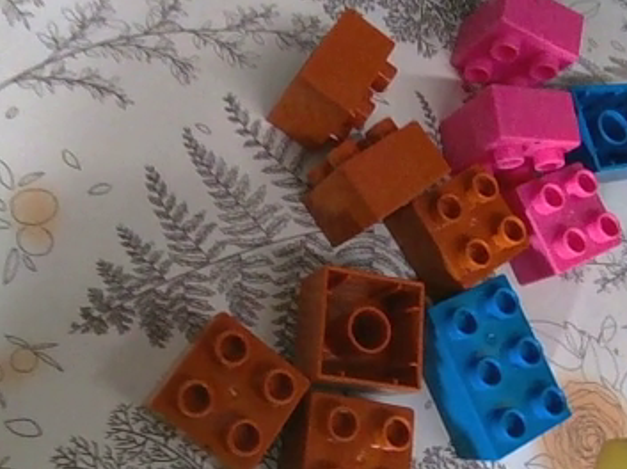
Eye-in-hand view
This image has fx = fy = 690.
Question: If the blocky orange-brown lego seen at <231, 391> were stacked directly on top of the blue brick seen at <492, 386>, which way would the blocky orange-brown lego seen at <231, 391> have to shift sideways in the image: left or right?
Answer: right

Question: To close the gap between the blue brick seen at <492, 386> and the blocky orange-brown lego seen at <231, 391> by moving only the blue brick seen at <492, 386>, which way should the arm slide it in the image, left or right?
Answer: left

